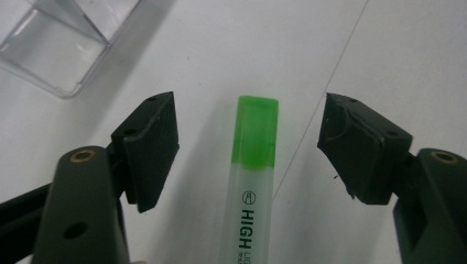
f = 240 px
What's the minimum gripper opening that fits around the green cap (centimetres)? Leave out the unit.

2.2

Give me a length estimate for the green cap. Answer in centimetres. Leave out the unit.

4.0

Estimate depth: the green highlighter. Answer in centimetres. Leave out the unit.

12.2

Depth of the green cap from the viewer (centimetres)? Leave out the unit.

12.8

How much is the distance from the green highlighter at (247,220) to the green cap at (253,154) (centimetres)? Leave out the unit.

3.4

